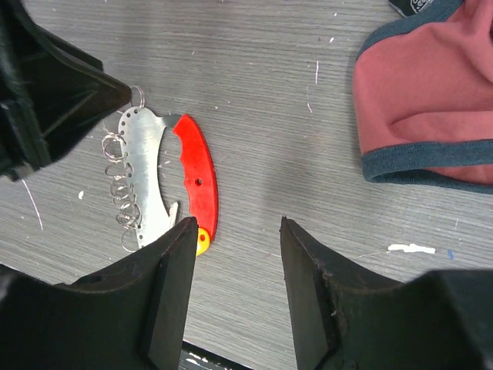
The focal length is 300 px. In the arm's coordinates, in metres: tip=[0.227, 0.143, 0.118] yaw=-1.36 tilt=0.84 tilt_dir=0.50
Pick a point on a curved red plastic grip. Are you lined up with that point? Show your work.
Curved red plastic grip: pixel (201, 184)
Spot straight below the gripper: (279, 200)
Error right in the picture ~ -0.068 m
Error up in the picture ~ 0.012 m
Picture right, in the arm's axes = (cos(yaw), sin(yaw)) = (cos(-1.36), sin(-1.36)) = (0.209, -0.978)
Picture up, in the arm's axes = (-sin(yaw), cos(yaw)) = (0.978, 0.209)
Move = error right * picture right + error up * picture up = -0.068 * (0.209, -0.978) + 0.012 * (0.978, 0.209) = (-0.002, 0.069) m
Goal = tip + move = (0.227, 0.143) + (-0.002, 0.069) = (0.225, 0.212) m
Length of the move = sqrt((-0.002)**2 + 0.069**2) = 0.069 m
Lined up (within 0.02 m)? 0.069 >= 0.02, so no
